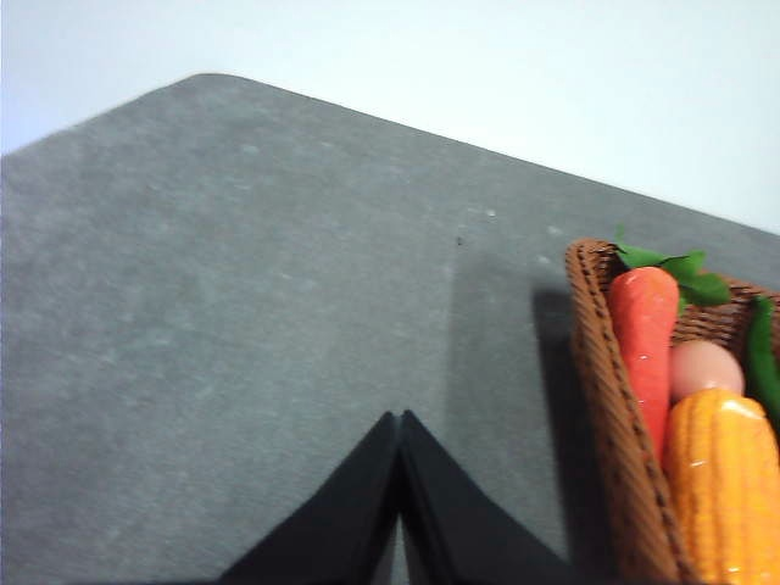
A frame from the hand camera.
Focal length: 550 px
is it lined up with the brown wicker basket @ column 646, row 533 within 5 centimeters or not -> no
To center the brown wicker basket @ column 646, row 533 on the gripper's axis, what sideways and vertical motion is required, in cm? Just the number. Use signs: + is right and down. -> (8.4, 7.3)
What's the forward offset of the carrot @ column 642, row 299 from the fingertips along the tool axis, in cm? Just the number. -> 20.4
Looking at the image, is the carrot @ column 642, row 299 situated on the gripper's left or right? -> right
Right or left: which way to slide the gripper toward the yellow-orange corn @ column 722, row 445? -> right
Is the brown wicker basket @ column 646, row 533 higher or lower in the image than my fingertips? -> lower
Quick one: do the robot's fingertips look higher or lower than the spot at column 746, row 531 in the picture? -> higher
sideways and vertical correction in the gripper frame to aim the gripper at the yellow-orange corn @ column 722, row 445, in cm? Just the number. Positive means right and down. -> (14.2, 7.9)
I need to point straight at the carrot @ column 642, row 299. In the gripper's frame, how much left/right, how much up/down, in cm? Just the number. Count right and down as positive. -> (14.4, 4.8)
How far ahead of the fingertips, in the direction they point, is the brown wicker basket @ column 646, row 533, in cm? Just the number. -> 4.5
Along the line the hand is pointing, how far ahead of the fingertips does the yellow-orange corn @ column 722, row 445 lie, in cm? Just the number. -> 10.3
